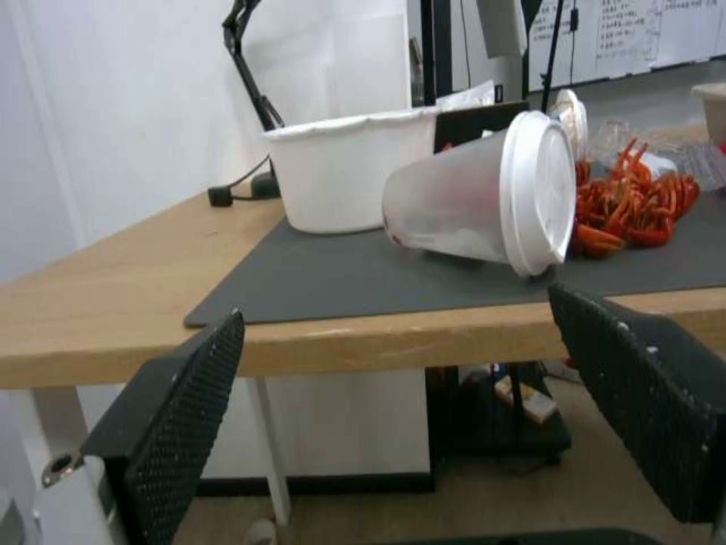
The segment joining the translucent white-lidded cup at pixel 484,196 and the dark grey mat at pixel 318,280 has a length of 14.9 centimetres.
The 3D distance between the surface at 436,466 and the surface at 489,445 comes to 17.2 centimetres.
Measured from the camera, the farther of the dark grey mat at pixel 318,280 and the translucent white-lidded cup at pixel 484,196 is the dark grey mat.
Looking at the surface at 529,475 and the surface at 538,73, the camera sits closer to the surface at 529,475.
